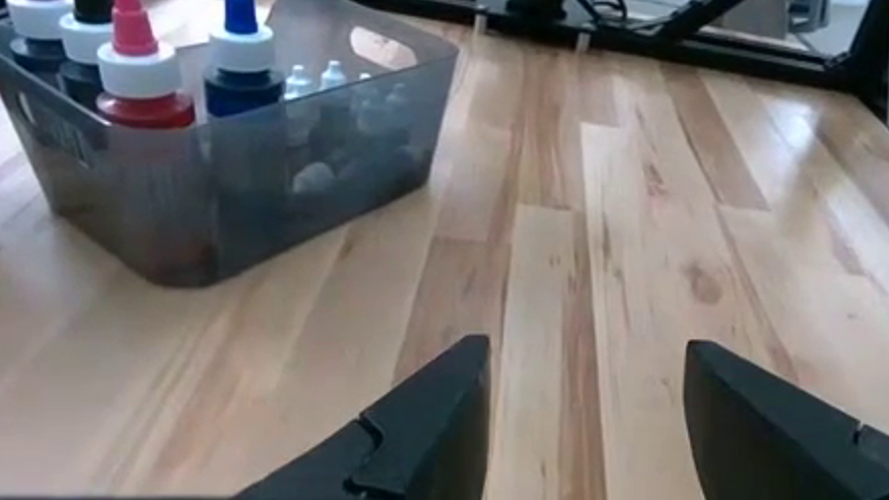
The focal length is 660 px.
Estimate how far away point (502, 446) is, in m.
0.242
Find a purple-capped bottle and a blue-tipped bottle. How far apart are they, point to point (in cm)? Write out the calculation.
Purple-capped bottle: at (37, 5), depth ≈ 27.5 cm
Blue-tipped bottle: at (244, 80), depth ≈ 29.8 cm
Offset across the image ≈ 8.2 cm
Depth offset = 29.8 - 27.5 = 2.3 cm
Total distance = √(offset across the image² + depth offset²) = √(8.2² + 2.3²) = 8.5 cm
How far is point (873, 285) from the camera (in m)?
0.380
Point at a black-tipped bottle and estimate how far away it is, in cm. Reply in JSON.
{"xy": [86, 25], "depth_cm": 26.7}
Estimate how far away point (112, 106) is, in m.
0.253
